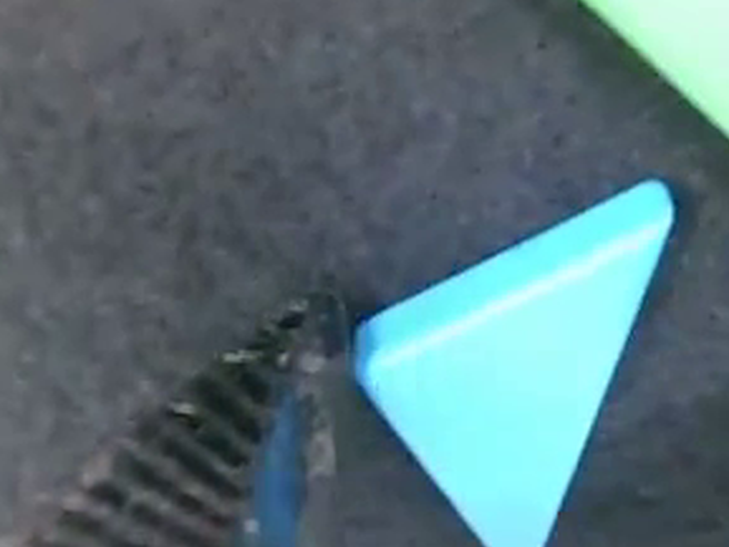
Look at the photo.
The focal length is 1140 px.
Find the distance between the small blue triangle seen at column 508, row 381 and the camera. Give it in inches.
4.4

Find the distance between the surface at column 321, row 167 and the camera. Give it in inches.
4.3

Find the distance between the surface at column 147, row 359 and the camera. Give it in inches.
4.8

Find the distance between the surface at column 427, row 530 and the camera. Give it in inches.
5.2

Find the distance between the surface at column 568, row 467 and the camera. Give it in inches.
4.6

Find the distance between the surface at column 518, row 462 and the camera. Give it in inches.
4.6

